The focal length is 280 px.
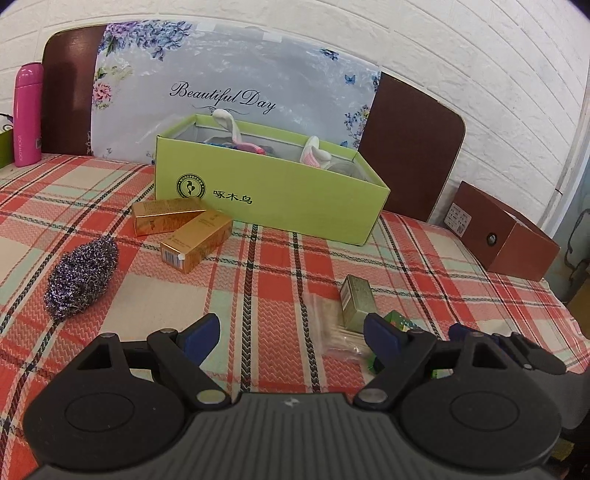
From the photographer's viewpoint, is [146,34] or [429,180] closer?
[146,34]

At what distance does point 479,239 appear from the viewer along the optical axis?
0.444 m

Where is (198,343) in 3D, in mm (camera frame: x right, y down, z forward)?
(-40, 41, 111)

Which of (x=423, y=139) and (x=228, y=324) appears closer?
(x=228, y=324)

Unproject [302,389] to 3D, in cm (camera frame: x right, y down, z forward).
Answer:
(0.9, 9.9, 17.7)

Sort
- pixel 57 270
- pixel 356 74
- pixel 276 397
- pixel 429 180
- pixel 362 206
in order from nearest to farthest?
1. pixel 276 397
2. pixel 57 270
3. pixel 362 206
4. pixel 356 74
5. pixel 429 180

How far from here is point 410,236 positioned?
0.433 meters

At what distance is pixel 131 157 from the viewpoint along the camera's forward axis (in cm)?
41.8

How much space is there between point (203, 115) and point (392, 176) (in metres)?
0.355

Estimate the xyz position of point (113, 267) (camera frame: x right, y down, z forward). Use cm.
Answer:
(-14.1, 1.4, 18.6)

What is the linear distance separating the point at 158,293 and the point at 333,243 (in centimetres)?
22.3

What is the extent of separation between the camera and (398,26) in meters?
0.337

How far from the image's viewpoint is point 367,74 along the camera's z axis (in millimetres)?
375

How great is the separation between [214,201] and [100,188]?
174 mm

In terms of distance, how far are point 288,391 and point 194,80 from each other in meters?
0.438

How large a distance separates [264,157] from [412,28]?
15.47 inches

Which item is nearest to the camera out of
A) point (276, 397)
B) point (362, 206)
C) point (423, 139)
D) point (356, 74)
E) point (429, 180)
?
point (276, 397)

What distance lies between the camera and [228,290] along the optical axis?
9.30 inches

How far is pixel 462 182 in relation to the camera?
0.501 meters

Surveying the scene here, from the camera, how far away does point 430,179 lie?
48.8 centimetres

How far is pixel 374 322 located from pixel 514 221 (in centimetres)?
43.3

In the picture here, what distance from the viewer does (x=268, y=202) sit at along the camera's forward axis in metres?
0.319
